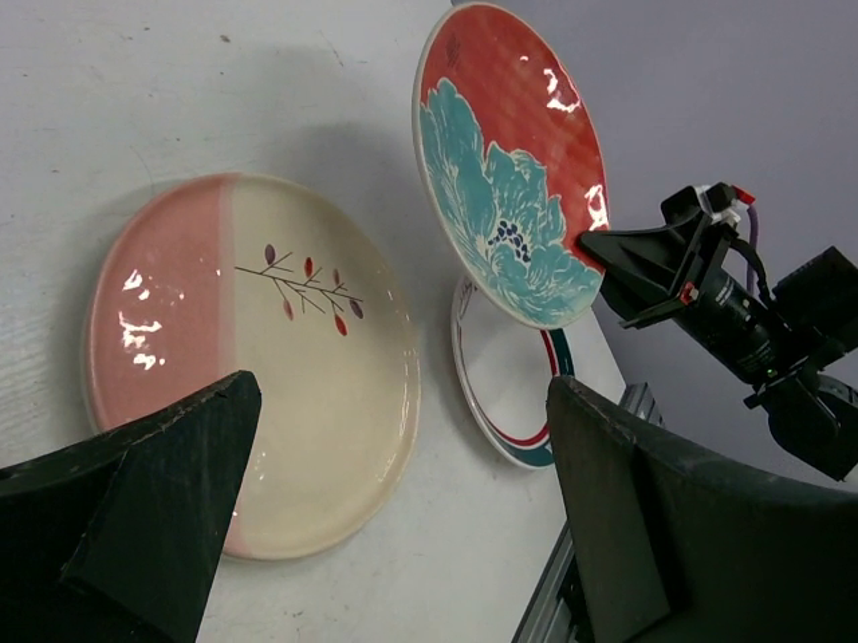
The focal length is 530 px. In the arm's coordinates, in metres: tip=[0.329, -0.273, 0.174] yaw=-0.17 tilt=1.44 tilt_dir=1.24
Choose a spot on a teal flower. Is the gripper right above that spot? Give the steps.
Teal flower: pixel (510, 174)
Going straight down, the gripper lands at: (153, 466)
Gap right in the picture: about 0.143 m
Gap up in the picture: about 0.204 m
Picture right, in the arm's axes = (cos(yaw), sin(yaw)) = (cos(-0.17), sin(-0.17)) = (0.986, -0.169)
Picture up, in the arm's axes = (-sin(yaw), cos(yaw)) = (0.169, 0.986)
Move = gap right * picture right + gap up * picture up = 0.143 * (0.986, -0.169) + 0.204 * (0.169, 0.986) = (0.175, 0.177) m
New position = tip + move = (0.329, -0.273) + (0.175, 0.177) = (0.504, -0.096) m
Length of the move = sqrt(0.175^2 + 0.177^2) = 0.249 m
Lined up (within 0.02 m)? 0.249 >= 0.02, so no
